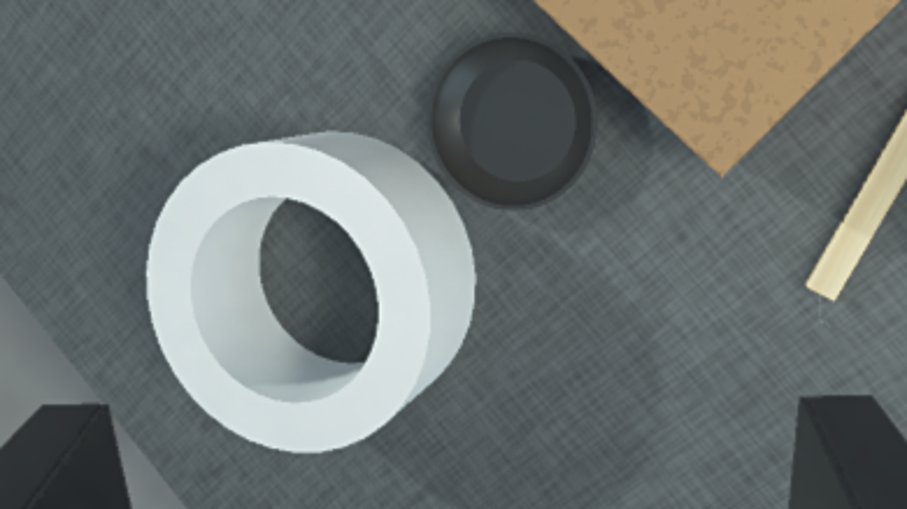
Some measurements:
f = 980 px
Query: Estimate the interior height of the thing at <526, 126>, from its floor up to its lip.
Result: ~9 mm.
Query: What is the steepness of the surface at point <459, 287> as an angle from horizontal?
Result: ~90°.
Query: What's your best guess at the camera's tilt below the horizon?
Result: ~67°.
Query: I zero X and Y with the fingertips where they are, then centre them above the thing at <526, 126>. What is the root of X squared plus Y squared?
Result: ~71 mm.
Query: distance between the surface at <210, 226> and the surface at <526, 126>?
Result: ~120 mm.
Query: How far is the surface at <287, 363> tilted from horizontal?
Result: ~90°.
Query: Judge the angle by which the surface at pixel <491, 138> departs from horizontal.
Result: ~0°.
